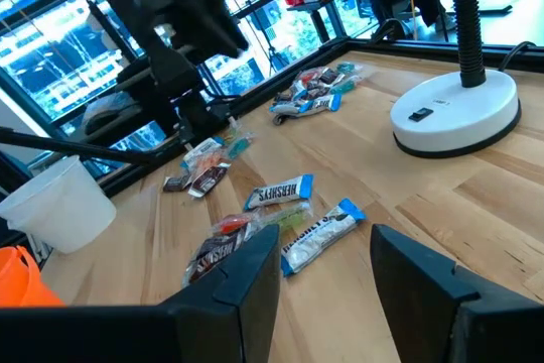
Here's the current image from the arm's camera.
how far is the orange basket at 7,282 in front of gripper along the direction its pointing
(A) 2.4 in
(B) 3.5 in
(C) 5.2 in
C

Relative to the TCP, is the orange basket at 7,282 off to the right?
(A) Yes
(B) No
B

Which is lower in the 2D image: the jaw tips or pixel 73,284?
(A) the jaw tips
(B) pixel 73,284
B

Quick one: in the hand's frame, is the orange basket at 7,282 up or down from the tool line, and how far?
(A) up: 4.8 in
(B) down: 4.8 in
B

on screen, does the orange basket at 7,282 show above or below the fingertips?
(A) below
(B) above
A

